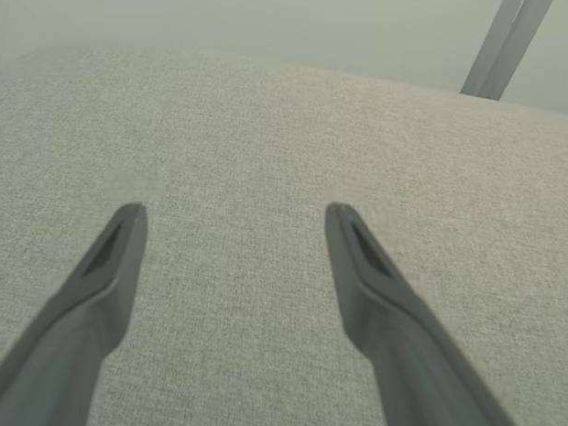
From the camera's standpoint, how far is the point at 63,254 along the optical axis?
22.6cm

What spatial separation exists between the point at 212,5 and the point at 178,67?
0.358 metres

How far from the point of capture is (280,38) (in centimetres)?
75.4

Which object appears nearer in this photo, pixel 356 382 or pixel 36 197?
pixel 356 382

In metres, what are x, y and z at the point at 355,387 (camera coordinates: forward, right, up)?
(0.213, 0.032, -0.080)

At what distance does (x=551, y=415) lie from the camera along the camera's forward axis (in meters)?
0.224

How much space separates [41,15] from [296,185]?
2.287 feet

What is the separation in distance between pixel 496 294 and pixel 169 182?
202 millimetres

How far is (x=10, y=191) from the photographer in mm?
254

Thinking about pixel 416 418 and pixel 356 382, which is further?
pixel 356 382

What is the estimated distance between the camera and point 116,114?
334 millimetres

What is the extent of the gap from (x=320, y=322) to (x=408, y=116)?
251 millimetres

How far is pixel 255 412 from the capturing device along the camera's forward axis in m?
0.195

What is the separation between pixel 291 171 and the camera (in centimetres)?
31.4

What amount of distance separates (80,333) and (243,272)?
0.172 metres

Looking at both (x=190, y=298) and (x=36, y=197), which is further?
(x=36, y=197)

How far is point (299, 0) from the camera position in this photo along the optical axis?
716 mm

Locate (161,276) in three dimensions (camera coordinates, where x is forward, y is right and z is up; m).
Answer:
(0.230, -0.064, -0.033)

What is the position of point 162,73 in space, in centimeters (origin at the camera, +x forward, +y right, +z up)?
(40.8, -11.5, 13.3)

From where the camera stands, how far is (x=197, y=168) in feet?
0.978

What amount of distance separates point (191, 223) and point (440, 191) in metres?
0.177

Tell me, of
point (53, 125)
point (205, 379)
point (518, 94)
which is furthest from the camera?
point (518, 94)

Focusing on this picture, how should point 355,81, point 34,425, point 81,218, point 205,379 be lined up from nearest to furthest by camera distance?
point 34,425, point 205,379, point 81,218, point 355,81
